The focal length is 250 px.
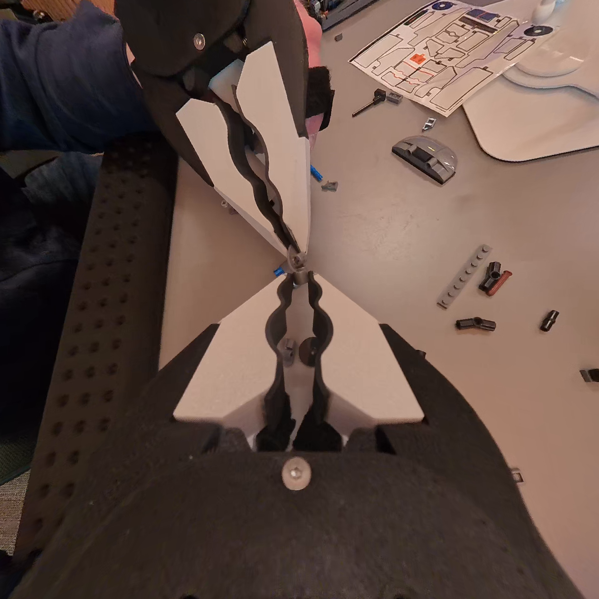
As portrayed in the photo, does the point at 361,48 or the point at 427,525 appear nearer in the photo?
the point at 427,525

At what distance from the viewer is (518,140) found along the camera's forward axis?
0.232m

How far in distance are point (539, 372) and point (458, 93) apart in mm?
270

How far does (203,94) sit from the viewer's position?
14.0 cm

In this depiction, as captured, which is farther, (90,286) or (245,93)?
(90,286)

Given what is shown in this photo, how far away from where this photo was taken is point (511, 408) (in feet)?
0.562

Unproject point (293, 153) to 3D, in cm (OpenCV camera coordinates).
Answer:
(-0.3, -7.7, 13.2)

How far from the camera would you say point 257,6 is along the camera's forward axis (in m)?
0.112

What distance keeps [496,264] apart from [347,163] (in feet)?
0.561

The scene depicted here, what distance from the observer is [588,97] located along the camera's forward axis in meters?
0.231

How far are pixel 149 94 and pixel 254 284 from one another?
0.484 ft

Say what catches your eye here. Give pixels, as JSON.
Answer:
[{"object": "small blue pin", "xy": [278, 271]}]

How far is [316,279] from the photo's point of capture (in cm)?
12.3

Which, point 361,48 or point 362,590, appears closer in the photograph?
point 362,590

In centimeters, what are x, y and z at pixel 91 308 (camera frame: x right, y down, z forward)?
(-20.0, 0.9, 24.3)

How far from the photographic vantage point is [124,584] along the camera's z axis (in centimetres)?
3.7

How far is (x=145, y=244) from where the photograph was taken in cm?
25.8

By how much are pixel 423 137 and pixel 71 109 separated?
378 millimetres
